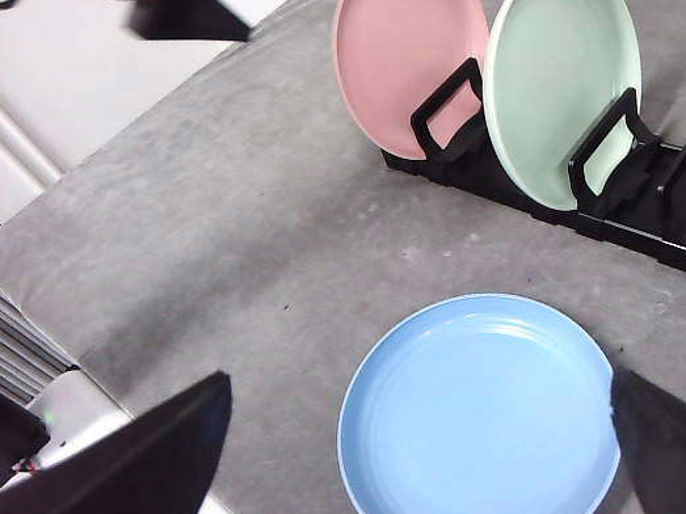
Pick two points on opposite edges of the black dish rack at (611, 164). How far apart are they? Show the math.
True span ≈ 13.1 cm
Endpoints: (586, 235), (635, 98)
Span in pixels = sqrt((635 - 586)^2 + (235 - 98)^2) = 145 px
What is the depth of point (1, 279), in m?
0.709
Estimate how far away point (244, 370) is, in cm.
52.2
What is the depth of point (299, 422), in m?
0.474
